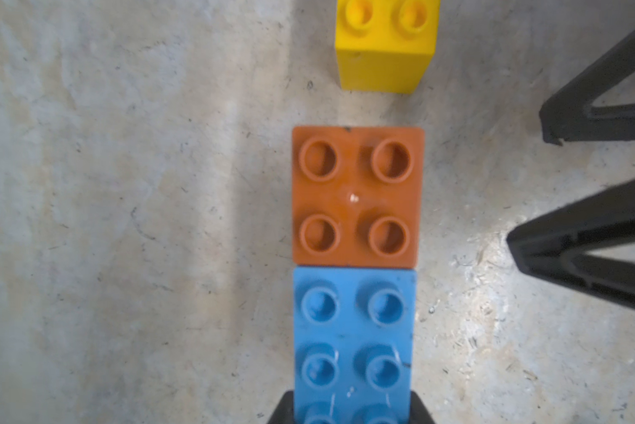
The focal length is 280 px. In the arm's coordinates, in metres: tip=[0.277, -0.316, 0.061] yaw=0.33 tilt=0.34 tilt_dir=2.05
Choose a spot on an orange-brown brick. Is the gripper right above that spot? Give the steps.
Orange-brown brick: at (358, 196)
Going straight down, the gripper lands at: (339, 395)
Gap right in the picture ≈ 0.006 m
Gap up in the picture ≈ 0.063 m
Picture right, in the arm's axes = (cos(yaw), sin(yaw)) = (cos(0.33), sin(0.33)) = (0.946, 0.324)
Picture up, in the arm's axes = (-sin(yaw), cos(yaw)) = (-0.324, 0.946)
Move = gap right · picture right + gap up · picture up = 0.006 · (0.946, 0.324) + 0.063 · (-0.324, 0.946) = (-0.015, 0.062) m
New position = tip + move = (0.277, -0.316) + (-0.015, 0.062) = (0.262, -0.254) m
Distance to move = √((-0.015)² + 0.062²) = 0.064 m
Lined up (within 0.02 m)? 0.064 ≥ 0.02, so no
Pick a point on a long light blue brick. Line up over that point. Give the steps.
Long light blue brick: at (353, 347)
Going straight down, the gripper lands at: (339, 395)
Gap right in the picture ≈ 0.005 m
Gap up in the picture ≈ 0.029 m
Picture right, in the arm's axes = (cos(yaw), sin(yaw)) = (cos(0.33), sin(0.33)) = (0.946, 0.324)
Picture up, in the arm's axes = (-sin(yaw), cos(yaw)) = (-0.324, 0.946)
Move = gap right · picture right + gap up · picture up = 0.005 · (0.946, 0.324) + 0.029 · (-0.324, 0.946) = (-0.005, 0.029) m
New position = tip + move = (0.277, -0.316) + (-0.005, 0.029) = (0.272, -0.287) m
Distance to move = √((-0.005)² + 0.029²) = 0.029 m
Lined up before the move (within 0.02 m)? 0.029 ≥ 0.02, so no
